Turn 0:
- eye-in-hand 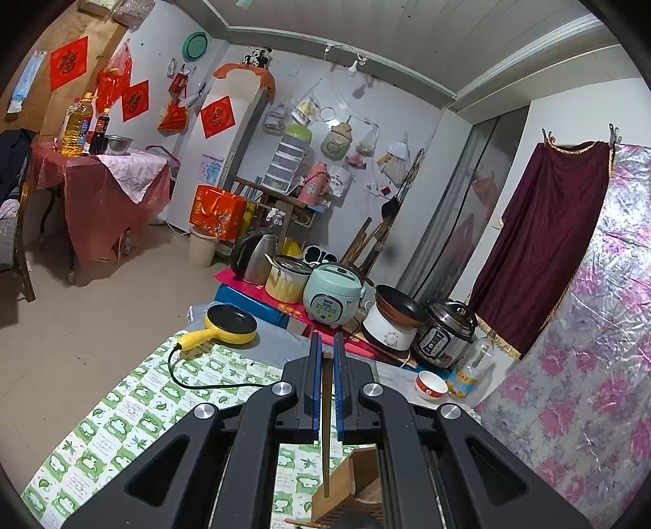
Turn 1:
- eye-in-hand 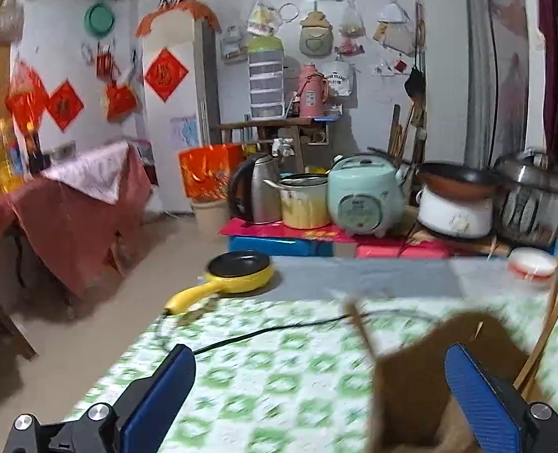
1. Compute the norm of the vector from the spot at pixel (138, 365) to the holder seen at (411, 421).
15.6 inches.
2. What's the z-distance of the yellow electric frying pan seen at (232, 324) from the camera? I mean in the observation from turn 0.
25.3 inches.
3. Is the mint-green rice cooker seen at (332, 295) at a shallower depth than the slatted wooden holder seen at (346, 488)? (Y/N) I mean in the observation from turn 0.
N.
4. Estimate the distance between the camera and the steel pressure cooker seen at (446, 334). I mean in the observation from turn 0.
35.3 inches.
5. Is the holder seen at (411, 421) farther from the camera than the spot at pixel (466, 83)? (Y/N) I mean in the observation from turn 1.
N.
